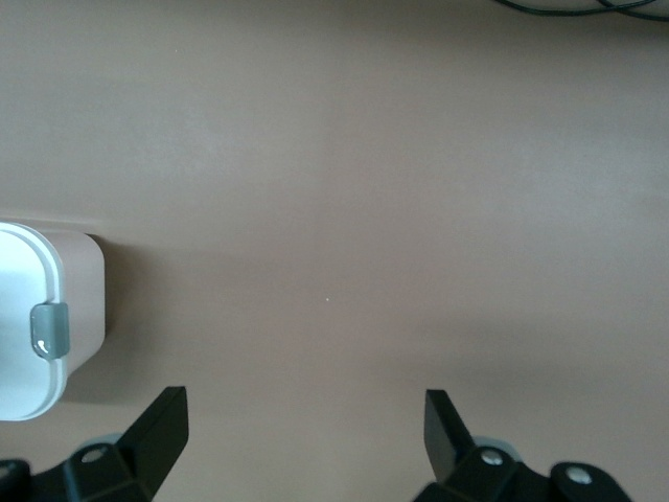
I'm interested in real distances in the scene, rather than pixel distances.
Question: How far would I have to move to get from point 407,382 to point 5,277 in a straight line?
Answer: 0.539 m

Question: How far would I have to move to get from point 122,181 to point 580,354 in a straight line?
Answer: 0.740 m

Question: How far would I have to move to get from point 76,87 to point 560,31 in a straight line?
Answer: 0.699 m

Question: What's the distance from my viewpoint to point 122,181?
Answer: 0.593 m

Question: Tell me the distance from the viewpoint to point 402,405.
Answer: 0.628 m

